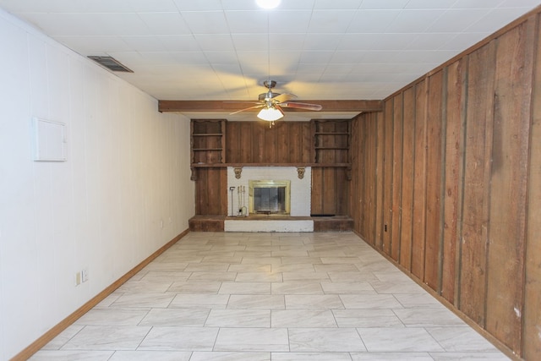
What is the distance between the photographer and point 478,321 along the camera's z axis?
8.46ft

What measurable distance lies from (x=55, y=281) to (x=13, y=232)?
2.03 feet

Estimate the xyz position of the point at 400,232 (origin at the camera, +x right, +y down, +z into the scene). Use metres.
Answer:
(1.87, 0.75, 4.21)

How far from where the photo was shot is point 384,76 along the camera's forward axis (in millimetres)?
3580

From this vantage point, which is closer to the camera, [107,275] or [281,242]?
[107,275]

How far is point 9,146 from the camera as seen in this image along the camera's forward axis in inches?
82.5

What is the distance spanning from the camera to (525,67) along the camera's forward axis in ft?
6.94

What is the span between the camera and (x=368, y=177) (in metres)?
5.64

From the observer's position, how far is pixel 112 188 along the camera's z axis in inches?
137

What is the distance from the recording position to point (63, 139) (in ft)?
8.68

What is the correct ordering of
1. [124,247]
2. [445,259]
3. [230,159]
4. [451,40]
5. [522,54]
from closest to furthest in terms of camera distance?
1. [522,54]
2. [451,40]
3. [445,259]
4. [124,247]
5. [230,159]

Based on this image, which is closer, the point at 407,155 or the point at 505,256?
the point at 505,256

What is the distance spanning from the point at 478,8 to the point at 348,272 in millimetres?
3215

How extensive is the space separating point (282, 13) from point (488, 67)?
1821 millimetres

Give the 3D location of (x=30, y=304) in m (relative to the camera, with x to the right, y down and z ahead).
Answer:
(-1.84, 0.95, 2.24)

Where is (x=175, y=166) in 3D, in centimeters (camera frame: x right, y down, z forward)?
(-188, -28, 580)

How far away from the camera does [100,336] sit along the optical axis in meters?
2.53

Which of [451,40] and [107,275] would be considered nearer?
[451,40]

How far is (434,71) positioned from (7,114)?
13.0ft

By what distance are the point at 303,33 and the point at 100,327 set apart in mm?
3144

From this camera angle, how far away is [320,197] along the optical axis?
719 centimetres

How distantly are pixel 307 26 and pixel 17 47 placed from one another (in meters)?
2.18

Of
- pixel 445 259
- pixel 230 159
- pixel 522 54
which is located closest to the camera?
pixel 522 54
